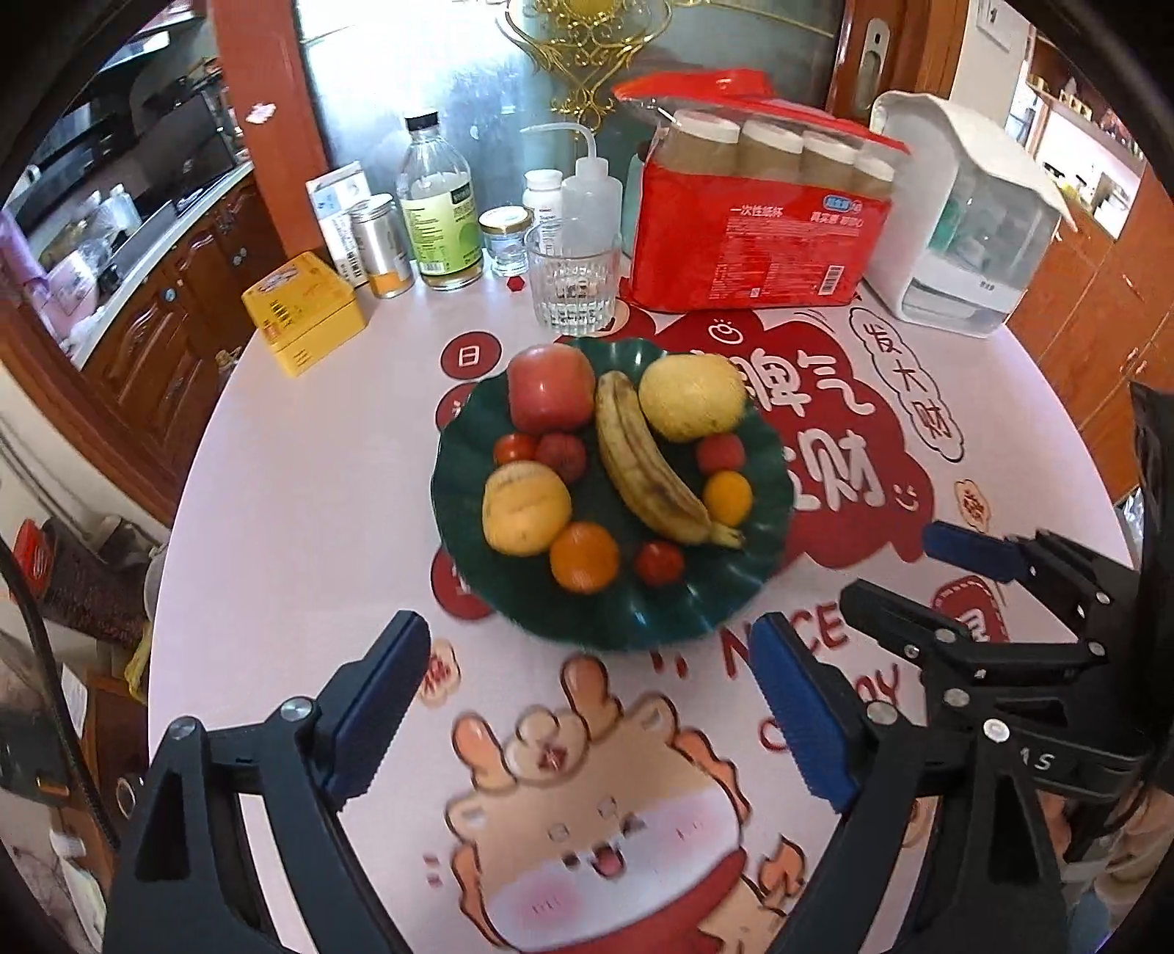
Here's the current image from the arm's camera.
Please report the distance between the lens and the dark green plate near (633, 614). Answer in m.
It's about 0.253 m away.
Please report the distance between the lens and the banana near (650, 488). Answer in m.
It's about 0.263 m away.
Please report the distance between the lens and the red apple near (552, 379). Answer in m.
It's about 0.285 m away.
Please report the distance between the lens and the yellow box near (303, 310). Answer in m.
It's about 0.355 m away.
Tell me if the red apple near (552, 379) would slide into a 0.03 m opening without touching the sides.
no
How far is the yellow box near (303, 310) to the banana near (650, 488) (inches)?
Around 14.8 in.
